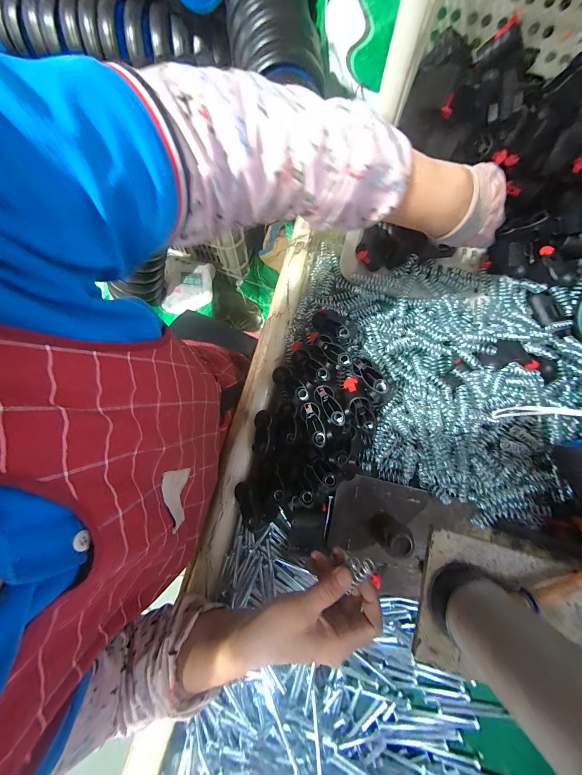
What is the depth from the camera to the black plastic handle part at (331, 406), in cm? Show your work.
Edges: (317, 385), (342, 426)
Real size across the view: about 6.7 cm
Apparent size = sqrt((342 - 317)^2 + (426 - 385)^2) = 48 px
Focal length: about 280 px
Distance from the camera = focal length * real size / apparent size = 280 * 6.7 / 48 = 39.1 cm
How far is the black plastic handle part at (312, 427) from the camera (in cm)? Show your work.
Edges: (306, 402), (323, 446)
Real size across the view: about 6.5 cm
Apparent size = sqrt((323 - 306)^2 + (446 - 402)^2) = 47 px
Distance from the camera = focal length * real size / apparent size = 280 * 6.5 / 47 = 38.7 cm
